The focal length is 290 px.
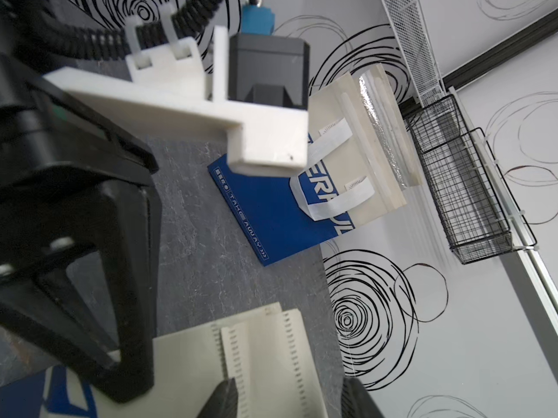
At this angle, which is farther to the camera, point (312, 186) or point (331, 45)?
point (331, 45)

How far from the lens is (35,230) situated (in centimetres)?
9.9

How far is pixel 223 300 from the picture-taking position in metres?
0.438

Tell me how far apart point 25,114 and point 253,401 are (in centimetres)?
11.2

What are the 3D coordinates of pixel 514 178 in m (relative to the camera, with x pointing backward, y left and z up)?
(-0.601, -0.498, 0.059)

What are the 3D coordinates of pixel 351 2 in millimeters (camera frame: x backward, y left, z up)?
(-549, -133, 351)

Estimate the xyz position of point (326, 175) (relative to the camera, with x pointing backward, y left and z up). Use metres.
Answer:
(-0.443, -0.073, 0.047)

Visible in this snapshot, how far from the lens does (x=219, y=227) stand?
49.2 centimetres

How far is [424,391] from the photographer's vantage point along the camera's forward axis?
586 millimetres

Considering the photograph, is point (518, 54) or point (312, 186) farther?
point (518, 54)

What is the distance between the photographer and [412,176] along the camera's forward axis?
0.482 m

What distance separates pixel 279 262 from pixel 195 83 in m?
0.507

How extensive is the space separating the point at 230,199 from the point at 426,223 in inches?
18.63

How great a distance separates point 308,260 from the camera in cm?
69.5

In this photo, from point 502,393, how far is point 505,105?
56.7cm

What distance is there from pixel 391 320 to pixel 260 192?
440 millimetres

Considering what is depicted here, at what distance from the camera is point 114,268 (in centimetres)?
10.6

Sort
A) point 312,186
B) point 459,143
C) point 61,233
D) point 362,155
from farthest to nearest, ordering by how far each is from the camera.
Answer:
point 459,143 > point 312,186 > point 362,155 > point 61,233

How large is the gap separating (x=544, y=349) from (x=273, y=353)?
63.6 centimetres

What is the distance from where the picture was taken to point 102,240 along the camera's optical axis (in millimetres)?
103

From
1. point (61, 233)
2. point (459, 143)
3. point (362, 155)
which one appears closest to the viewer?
point (61, 233)

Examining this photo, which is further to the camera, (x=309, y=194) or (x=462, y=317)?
(x=462, y=317)

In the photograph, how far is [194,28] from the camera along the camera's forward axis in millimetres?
116
